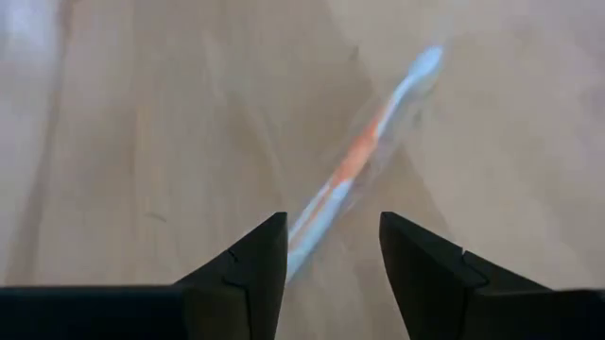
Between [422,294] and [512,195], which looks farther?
[512,195]

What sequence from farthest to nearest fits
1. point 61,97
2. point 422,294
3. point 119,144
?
point 61,97, point 119,144, point 422,294

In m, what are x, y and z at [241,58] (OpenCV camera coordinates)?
(-0.042, -0.076, 0.205)

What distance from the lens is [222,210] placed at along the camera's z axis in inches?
5.95

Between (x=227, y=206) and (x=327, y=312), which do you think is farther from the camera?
(x=227, y=206)

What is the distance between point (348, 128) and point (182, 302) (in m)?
0.148

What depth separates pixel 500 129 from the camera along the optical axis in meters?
0.168

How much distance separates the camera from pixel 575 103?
0.175 metres

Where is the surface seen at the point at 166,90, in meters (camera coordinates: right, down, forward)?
(-0.087, -0.052, 0.194)

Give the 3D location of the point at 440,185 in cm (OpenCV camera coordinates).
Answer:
(6.8, 0.7, 15.3)

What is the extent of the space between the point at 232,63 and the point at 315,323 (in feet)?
0.537

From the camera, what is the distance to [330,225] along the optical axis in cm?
14.5

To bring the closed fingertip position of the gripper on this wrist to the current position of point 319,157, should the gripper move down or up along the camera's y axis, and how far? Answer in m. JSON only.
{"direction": "up", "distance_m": 0.026}

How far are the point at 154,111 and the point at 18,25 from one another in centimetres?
15.7

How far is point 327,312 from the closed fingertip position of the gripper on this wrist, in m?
0.043

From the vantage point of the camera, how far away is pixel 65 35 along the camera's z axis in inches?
8.91

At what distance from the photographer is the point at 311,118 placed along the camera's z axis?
17.7 cm

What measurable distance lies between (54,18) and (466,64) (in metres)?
0.306

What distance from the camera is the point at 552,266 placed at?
5.17 inches

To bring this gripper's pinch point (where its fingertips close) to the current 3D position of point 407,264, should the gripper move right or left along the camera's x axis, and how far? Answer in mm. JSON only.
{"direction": "right", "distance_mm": 18}

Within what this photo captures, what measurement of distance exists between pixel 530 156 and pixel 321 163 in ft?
0.359

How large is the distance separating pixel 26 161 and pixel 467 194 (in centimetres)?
23.7

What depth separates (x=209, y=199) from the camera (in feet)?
0.506

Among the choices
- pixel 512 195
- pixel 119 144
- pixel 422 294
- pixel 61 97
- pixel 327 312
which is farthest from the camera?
pixel 61 97

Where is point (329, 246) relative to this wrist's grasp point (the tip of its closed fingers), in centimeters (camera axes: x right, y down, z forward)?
(0.1, 1.6, 3.1)

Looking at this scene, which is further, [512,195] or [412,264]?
[512,195]

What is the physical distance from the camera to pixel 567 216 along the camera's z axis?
0.142 metres
